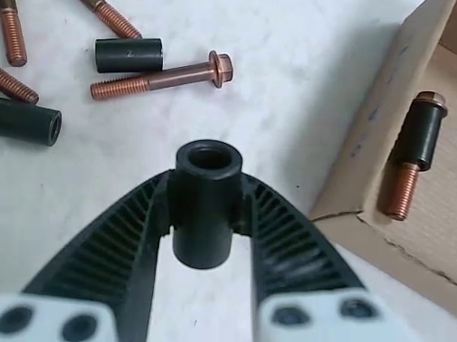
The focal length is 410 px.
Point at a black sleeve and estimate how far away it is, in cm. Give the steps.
Position in the image: (206, 228)
Opposite edges: (206, 139), (206, 269)
Size in pixels = 269 - 139 = 130 px
Actual size ≈ 4.2 cm
Depth = focal length × actual size / size in pixels = 410 × 4.2 / 130 = 13.2 cm
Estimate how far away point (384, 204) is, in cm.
21.2
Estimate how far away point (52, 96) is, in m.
0.20
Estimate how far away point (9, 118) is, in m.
0.18
